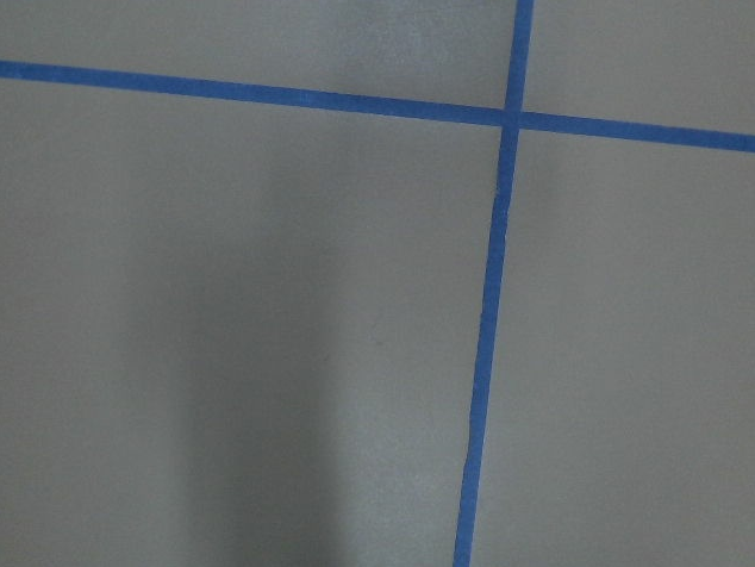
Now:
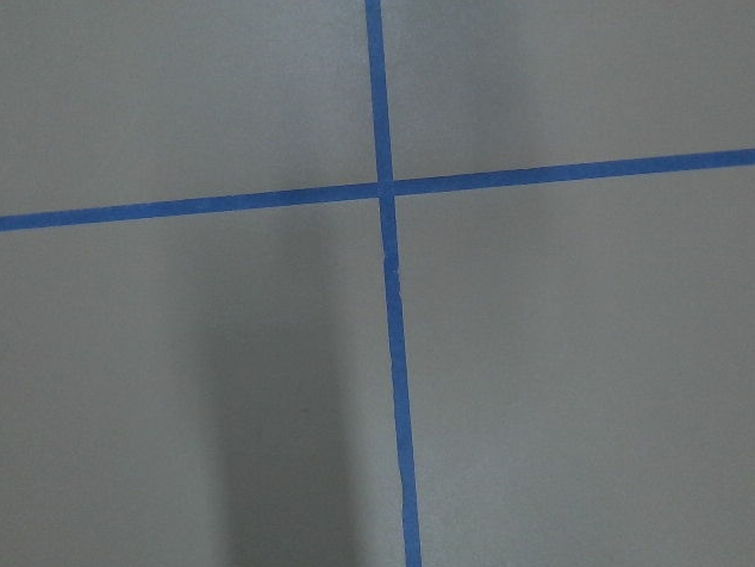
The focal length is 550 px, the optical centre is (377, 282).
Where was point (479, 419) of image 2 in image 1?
[563, 382]
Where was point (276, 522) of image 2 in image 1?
[329, 456]
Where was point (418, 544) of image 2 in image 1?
[475, 501]
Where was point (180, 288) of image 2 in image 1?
[264, 188]
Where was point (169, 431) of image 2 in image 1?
[227, 343]
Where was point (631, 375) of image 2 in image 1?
[727, 362]
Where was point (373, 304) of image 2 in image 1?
[474, 242]
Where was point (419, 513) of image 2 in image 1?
[482, 469]
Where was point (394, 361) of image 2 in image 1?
[485, 307]
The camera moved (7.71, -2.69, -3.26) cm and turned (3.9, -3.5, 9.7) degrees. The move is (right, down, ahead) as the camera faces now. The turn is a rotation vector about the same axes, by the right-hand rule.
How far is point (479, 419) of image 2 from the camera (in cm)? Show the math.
Match in image 1: (563, 382)
Lens distortion: small
With the camera's turn undone = (563, 382) rotated by (-3.9, 3.5, -9.7) degrees = (622, 387)
Shift in x = 622 - 479 = 143 px
Pixels from centre = 622 - 377 = 245 px
Depth = (focal length * move right - pixels from centre * move ahead) / shift = (550 * 7.71 - 245 * (-3.26)) / 143 = (4240.5 - (-798.7)) / 143 = 5039.2 / 143 = 35.2 cm
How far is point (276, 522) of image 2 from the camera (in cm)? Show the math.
Match in image 1: (329, 456)
Lens distortion: small
With the camera's turn undone = (329, 456) rotated by (-3.9, 3.5, -9.7) degrees = (396, 501)
Shift in x = 396 - 276 = 120 px
Pixels from centre = 396 - 377 = 19 px
Depth = (focal length * move right - pixels from centre * move ahead) / shift = (550 * 7.71 - 19 * (-3.26)) / 120 = (4240.5 - (-61.94)) / 120 = 4302.44 / 120 = 35.9 cm
